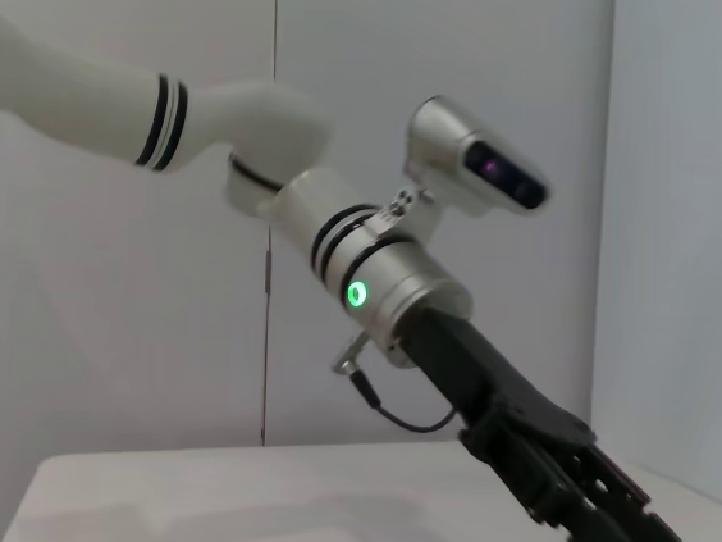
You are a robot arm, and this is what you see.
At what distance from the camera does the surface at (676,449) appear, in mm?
705
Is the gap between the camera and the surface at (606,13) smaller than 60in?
Yes.
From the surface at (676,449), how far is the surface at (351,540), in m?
0.32
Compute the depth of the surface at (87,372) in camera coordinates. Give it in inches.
29
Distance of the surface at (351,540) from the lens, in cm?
58
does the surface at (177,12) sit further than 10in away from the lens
Yes.
